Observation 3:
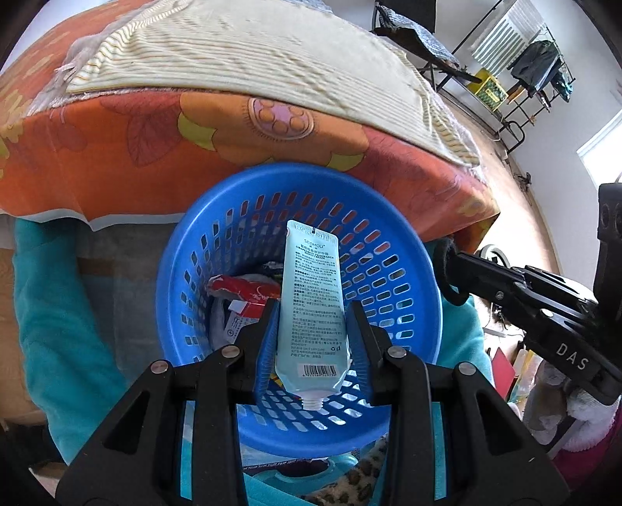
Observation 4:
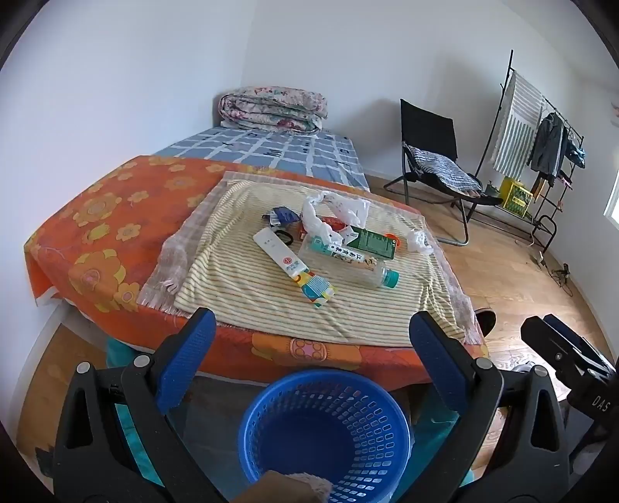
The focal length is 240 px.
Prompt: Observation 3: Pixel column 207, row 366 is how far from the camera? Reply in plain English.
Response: Pixel column 207, row 366 sits 6.7cm from the camera.

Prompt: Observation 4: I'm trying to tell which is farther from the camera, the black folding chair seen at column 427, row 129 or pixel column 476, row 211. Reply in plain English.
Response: Of the black folding chair seen at column 427, row 129 and pixel column 476, row 211, the camera is farther from pixel column 476, row 211.

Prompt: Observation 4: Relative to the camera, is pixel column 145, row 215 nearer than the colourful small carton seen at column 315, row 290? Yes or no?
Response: No

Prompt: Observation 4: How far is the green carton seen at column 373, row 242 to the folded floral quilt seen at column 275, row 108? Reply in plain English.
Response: Between the green carton seen at column 373, row 242 and the folded floral quilt seen at column 275, row 108, the distance is 135.1cm.

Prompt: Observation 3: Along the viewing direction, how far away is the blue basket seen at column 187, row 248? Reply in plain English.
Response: Along the camera's viewing axis, the blue basket seen at column 187, row 248 is 16.2cm out.

